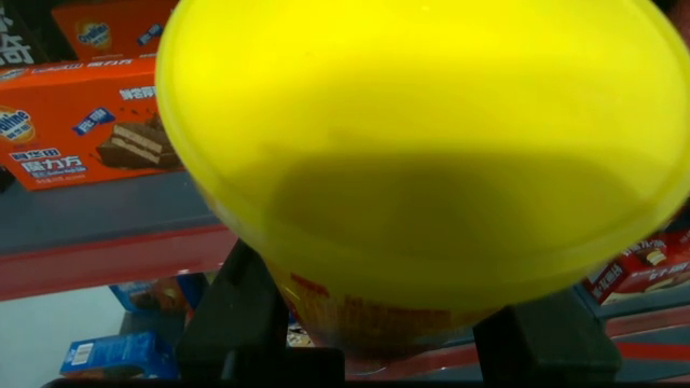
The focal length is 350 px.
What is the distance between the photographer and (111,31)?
38.3cm

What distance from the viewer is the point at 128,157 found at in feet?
0.99

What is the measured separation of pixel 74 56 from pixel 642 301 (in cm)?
97.5

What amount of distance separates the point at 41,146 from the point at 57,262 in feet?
0.32

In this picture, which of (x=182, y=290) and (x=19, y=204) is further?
(x=182, y=290)

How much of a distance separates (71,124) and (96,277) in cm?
12.3

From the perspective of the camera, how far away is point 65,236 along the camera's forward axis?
0.908 feet

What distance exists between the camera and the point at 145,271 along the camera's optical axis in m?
0.28

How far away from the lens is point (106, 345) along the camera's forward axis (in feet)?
1.71

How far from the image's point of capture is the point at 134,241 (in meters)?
0.27

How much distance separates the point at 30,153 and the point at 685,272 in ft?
3.06

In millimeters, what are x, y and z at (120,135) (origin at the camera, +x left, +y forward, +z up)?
(185, 286, 57)

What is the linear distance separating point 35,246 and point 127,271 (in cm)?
7.3

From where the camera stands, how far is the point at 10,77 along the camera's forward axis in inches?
10.02

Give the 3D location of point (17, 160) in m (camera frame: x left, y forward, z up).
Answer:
(0.270, 0.286, 0.037)

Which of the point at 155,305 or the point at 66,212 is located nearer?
the point at 66,212

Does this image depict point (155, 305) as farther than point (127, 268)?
Yes

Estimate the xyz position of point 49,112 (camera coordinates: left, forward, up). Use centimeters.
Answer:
(22.6, 26.4, 7.1)

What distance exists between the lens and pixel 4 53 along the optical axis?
0.37m

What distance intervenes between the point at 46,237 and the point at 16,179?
0.09m

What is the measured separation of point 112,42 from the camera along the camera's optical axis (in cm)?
39.0
